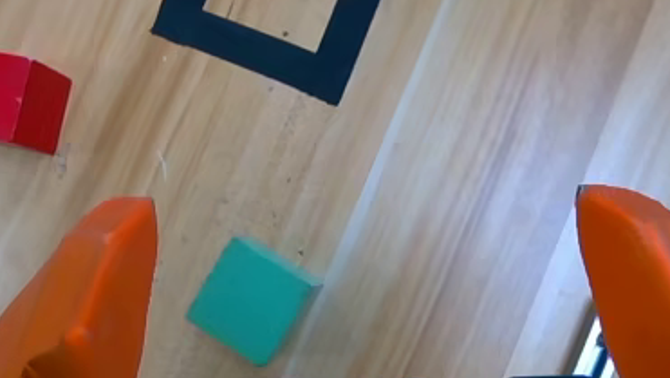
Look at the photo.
1. Roughly how far is the red cube at column 2, row 98 from the green cube at column 255, row 293 in the actual scene? [millimeters] Format: JSON
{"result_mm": 146}
2. Before I pick it up, is the green cube at column 255, row 293 wider than 70 mm? Format: JSON
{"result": false}
